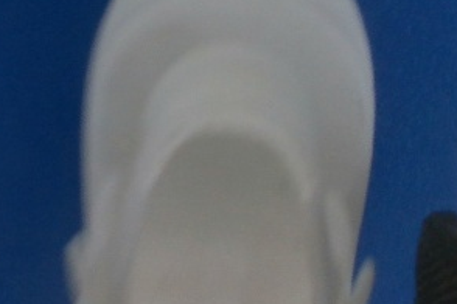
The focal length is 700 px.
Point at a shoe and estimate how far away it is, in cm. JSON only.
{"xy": [230, 93], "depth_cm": 14.2}
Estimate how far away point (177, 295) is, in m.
0.158
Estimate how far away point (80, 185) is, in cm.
16.2
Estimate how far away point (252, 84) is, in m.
0.142
